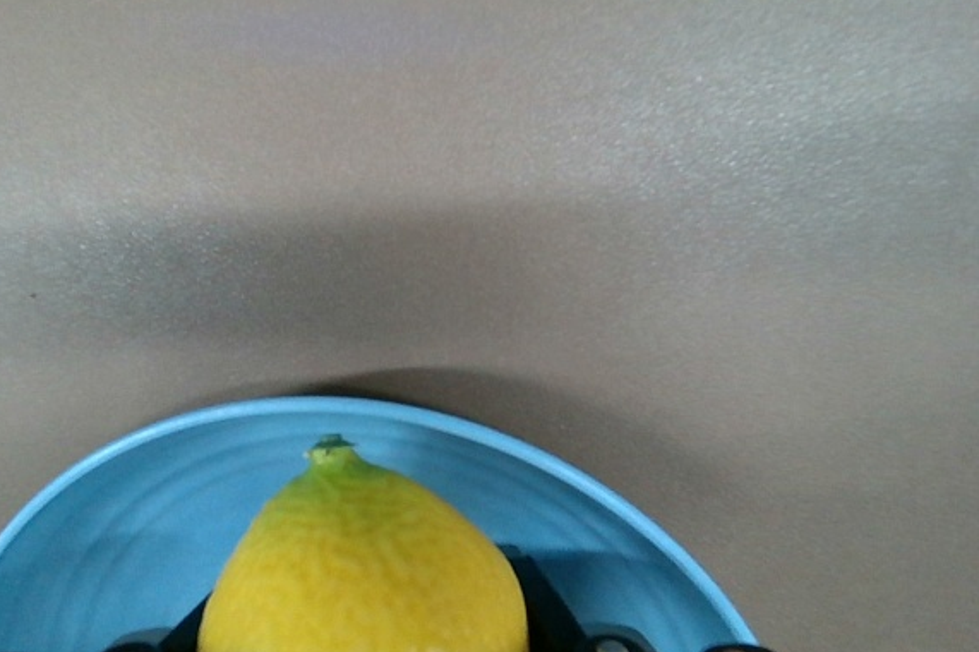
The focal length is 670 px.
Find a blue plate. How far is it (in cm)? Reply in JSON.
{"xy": [127, 539], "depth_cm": 16.1}
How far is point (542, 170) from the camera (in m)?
0.145
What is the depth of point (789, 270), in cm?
14.2
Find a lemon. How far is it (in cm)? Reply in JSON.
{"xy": [364, 620], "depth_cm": 10.2}
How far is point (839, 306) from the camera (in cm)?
14.2
